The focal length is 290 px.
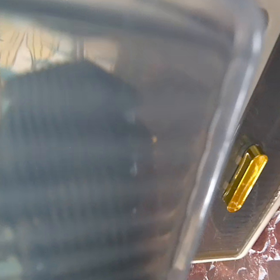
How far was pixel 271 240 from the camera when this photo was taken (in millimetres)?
238

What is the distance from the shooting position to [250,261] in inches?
10.39

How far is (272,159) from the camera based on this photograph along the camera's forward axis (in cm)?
19.8

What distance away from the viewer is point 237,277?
278mm

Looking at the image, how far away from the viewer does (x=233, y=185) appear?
0.20 meters

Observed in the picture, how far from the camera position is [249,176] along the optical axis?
19.1cm
